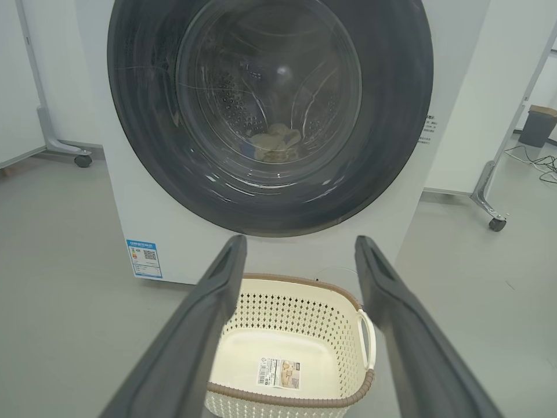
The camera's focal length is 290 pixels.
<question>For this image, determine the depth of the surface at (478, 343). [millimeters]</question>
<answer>606 mm from the camera.</answer>
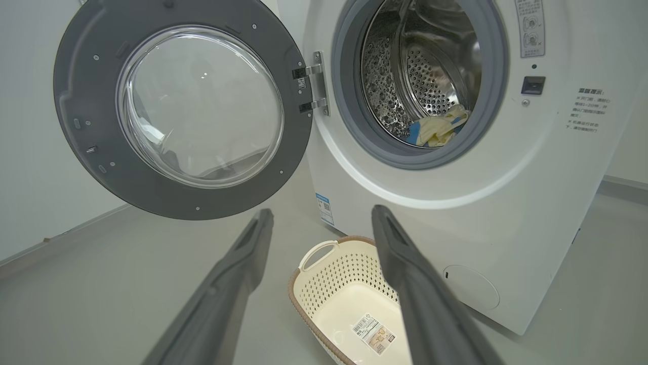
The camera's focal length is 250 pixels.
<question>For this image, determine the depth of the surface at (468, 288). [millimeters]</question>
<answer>486 mm from the camera.</answer>
